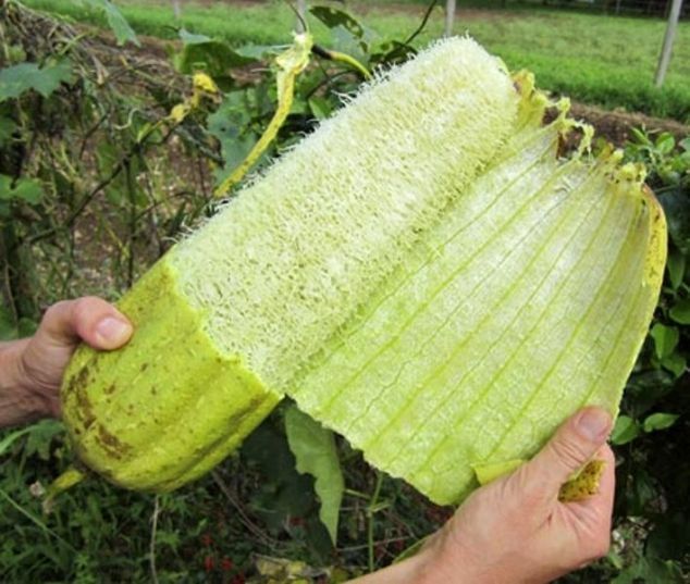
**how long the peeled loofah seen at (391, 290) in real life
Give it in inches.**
15.8in end to end.

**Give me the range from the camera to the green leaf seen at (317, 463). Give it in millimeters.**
Close to 907mm.

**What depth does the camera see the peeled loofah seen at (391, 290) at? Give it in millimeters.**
Estimated at 838mm.

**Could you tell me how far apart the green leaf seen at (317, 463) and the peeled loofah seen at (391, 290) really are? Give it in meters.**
Roughly 0.147m.

